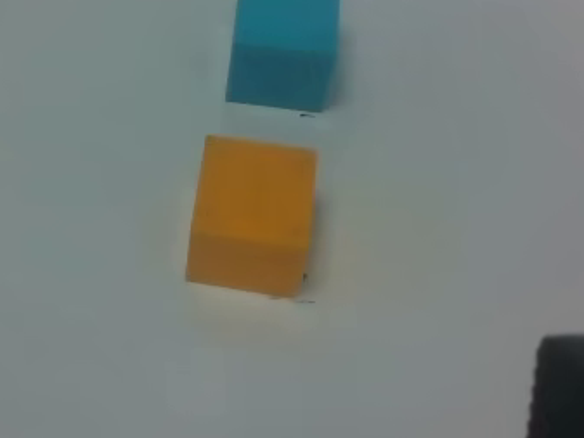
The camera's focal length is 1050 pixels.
If a scanner read this picture from top to bottom, which of the blue cube seen at (285, 35) or the orange cube seen at (252, 212) would get scanned first? the blue cube
Coming at the blue cube seen at (285, 35) from the side nearest the gripper: is that from the left or right in the image? left
